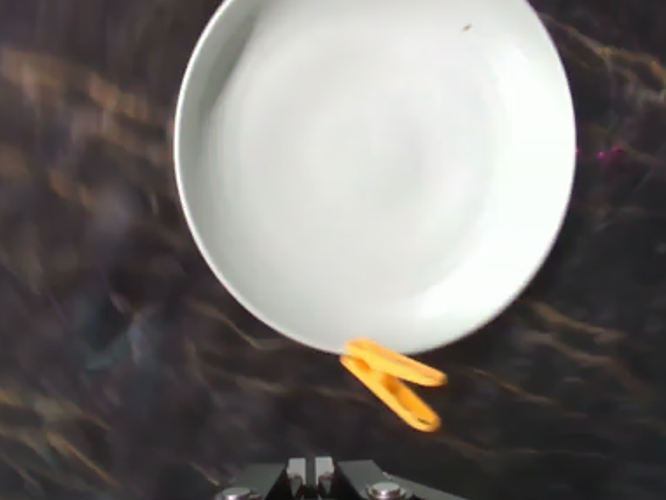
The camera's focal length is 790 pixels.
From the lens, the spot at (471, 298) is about three hundred ninety-one millimetres away.
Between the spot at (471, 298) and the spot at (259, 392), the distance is one hundred seventeen millimetres.
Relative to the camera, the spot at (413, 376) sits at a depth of three hundred seventy-nine millimetres.
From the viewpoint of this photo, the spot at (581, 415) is three hundred ninety-seven millimetres away.
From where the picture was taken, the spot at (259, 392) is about four hundred one millimetres away.
